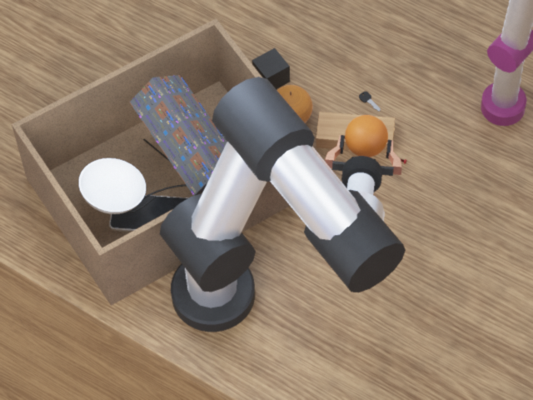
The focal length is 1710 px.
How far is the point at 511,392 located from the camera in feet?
9.012

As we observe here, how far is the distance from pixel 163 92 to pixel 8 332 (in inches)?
47.28

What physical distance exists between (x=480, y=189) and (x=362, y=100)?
0.899 ft

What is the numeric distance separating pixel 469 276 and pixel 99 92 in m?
0.697

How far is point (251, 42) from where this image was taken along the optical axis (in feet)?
10.257

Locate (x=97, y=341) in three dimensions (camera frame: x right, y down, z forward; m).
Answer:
(-0.378, 0.315, 3.804)

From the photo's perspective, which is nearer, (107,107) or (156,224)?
(156,224)

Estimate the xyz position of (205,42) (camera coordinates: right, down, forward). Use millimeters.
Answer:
(-106, -273, 2964)

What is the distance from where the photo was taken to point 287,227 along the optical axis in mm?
2920

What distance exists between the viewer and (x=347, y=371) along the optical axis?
277.5 cm

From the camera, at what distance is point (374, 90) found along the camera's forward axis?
306.3cm

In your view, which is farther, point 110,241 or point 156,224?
point 110,241

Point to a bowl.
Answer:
(112, 186)

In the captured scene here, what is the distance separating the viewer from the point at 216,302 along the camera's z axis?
2792mm

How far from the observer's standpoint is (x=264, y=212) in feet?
9.543

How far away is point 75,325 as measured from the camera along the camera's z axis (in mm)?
3826

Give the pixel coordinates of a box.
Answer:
(181, 129)

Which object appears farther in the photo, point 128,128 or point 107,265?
point 128,128

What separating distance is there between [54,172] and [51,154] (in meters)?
0.045
